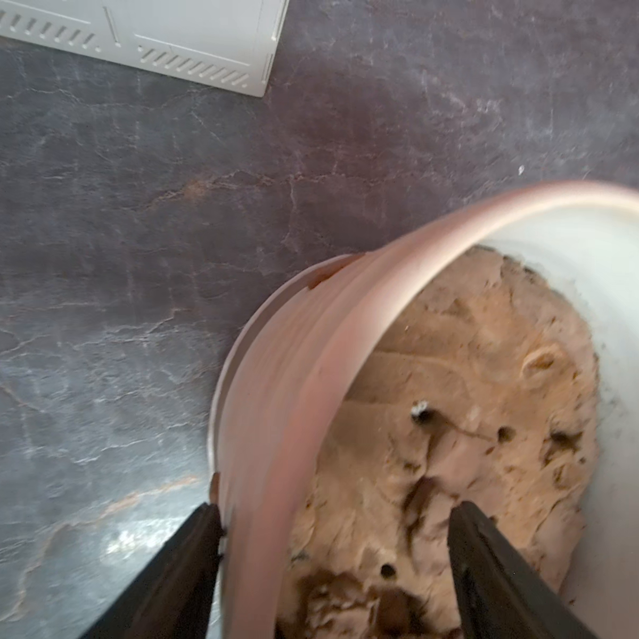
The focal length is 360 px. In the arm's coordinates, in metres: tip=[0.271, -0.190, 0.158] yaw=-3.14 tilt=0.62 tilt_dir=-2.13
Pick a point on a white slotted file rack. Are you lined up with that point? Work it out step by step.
White slotted file rack: at (202, 41)
Spot straight below the gripper: (254, 411)
Offset right in the image ≈ -0.035 m
Offset up in the image ≈ 0.196 m
Image right, in the arm's axes = (cos(yaw), sin(yaw)) = (cos(-3.14), sin(-3.14)) = (-1.000, -0.002)
Image up, in the arm's axes = (-sin(yaw), cos(yaw)) = (0.002, -1.000)
Move = offset right · image right + offset up · image up = -0.035 · (-1.000, -0.002) + 0.196 · (0.002, -1.000) = (0.035, -0.196) m
New position = tip + move = (0.271, -0.190) + (0.035, -0.196) = (0.306, -0.386) m
Distance to move = √(0.035² + (-0.196)²) = 0.199 m
Lined up (within 0.02 m)? 0.199 ≥ 0.02, so no
